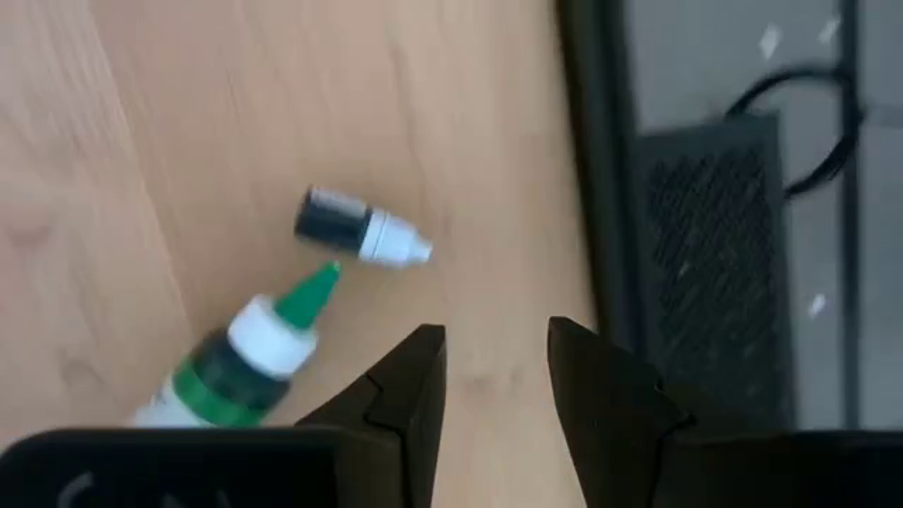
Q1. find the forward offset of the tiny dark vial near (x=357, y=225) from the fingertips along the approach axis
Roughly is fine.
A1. Approximately 5 cm.

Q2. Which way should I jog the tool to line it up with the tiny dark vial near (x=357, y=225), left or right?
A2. Confirmed: left.

